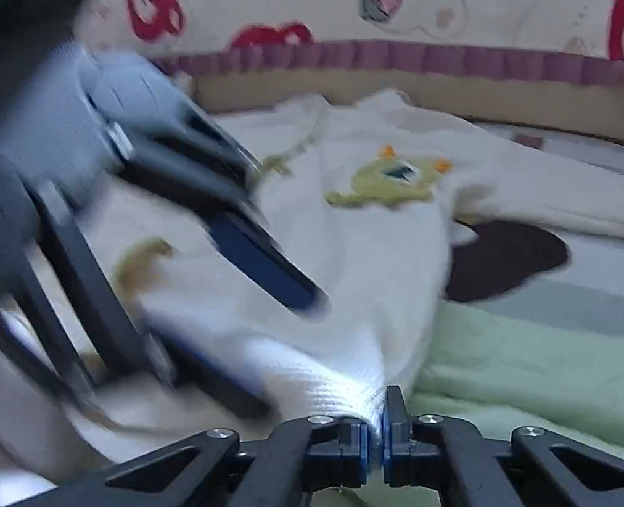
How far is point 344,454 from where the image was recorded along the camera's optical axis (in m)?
0.088

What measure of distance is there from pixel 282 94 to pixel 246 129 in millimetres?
131

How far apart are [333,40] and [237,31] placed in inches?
7.94

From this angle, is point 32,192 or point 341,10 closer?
point 32,192

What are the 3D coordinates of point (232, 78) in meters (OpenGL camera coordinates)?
(-0.158, 0.335, -0.821)

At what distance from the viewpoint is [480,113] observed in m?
0.613

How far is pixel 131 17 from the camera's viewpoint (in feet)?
2.848

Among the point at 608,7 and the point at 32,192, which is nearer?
the point at 32,192

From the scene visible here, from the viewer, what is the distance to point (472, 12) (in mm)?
539

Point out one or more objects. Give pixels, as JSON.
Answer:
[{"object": "white knit baby garment", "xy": [375, 239]}, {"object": "sheet", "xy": [505, 260]}]

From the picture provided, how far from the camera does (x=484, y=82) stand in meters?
0.585

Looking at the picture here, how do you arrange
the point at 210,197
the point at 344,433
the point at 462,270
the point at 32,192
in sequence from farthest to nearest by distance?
the point at 462,270 > the point at 210,197 > the point at 32,192 > the point at 344,433

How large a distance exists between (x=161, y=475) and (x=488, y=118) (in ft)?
2.134

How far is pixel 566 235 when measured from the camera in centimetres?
38.3

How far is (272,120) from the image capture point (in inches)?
28.24

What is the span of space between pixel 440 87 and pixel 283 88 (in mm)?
284

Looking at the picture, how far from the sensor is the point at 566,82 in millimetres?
516

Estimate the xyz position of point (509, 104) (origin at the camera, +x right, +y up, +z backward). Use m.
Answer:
(0.273, 0.217, -0.581)
